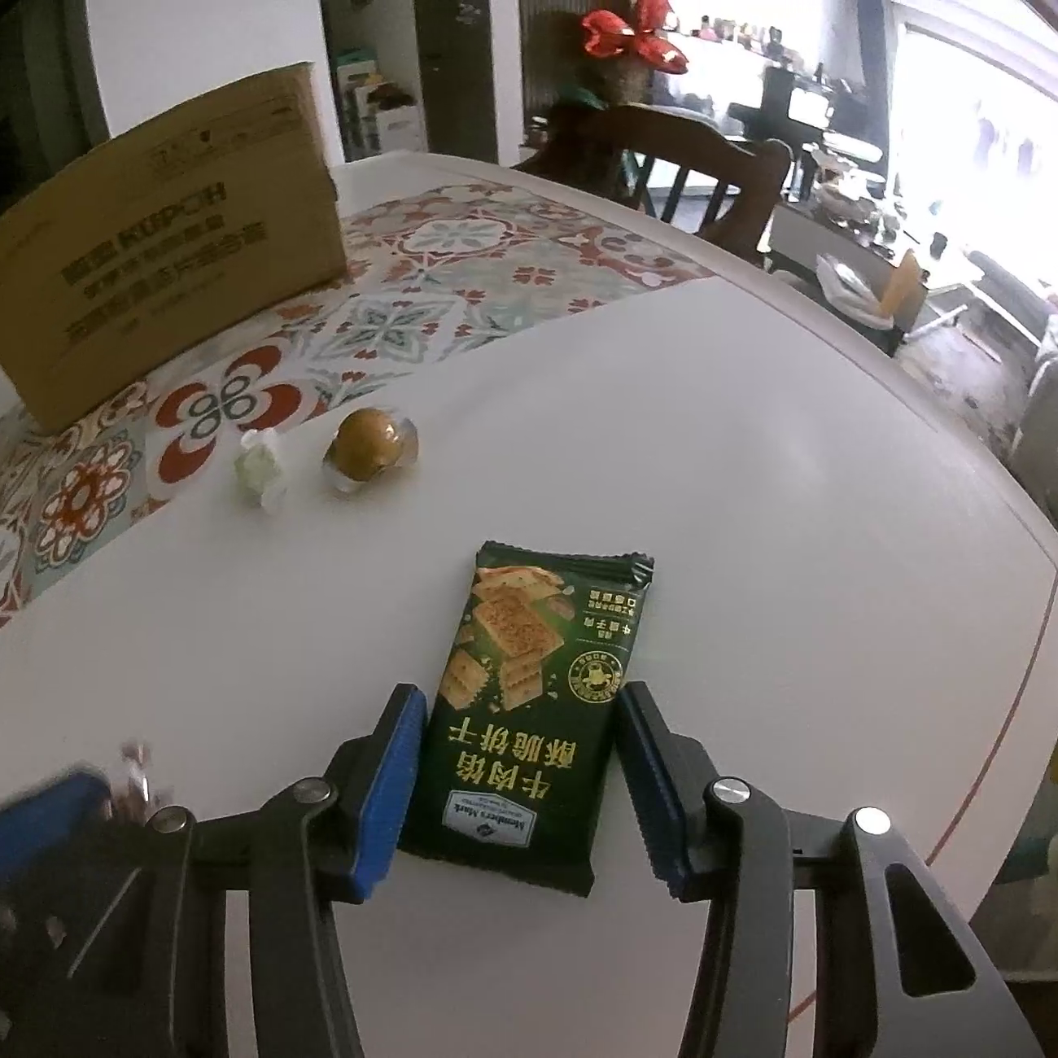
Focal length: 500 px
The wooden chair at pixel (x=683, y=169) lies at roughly 0.41 m from the camera.
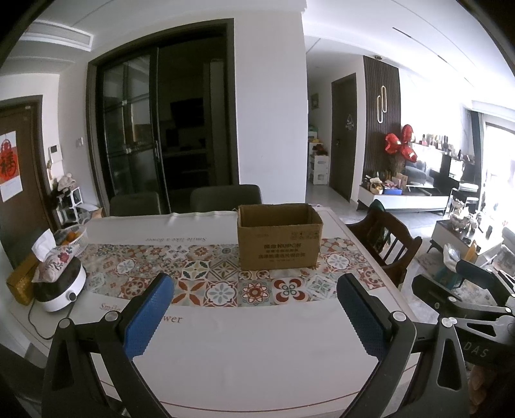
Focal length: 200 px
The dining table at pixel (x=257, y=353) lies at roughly 0.33 m from the camera.
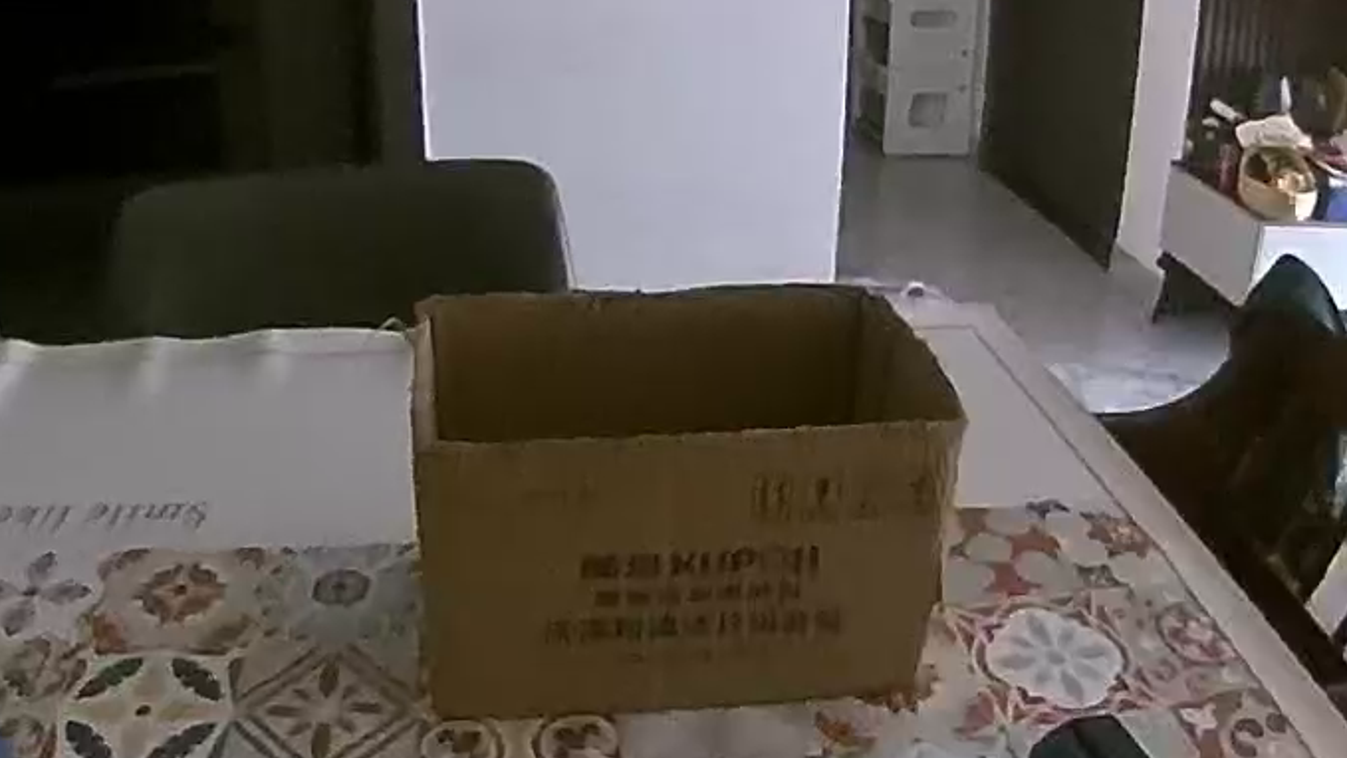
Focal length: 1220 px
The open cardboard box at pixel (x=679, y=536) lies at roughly 0.50 m from the camera.
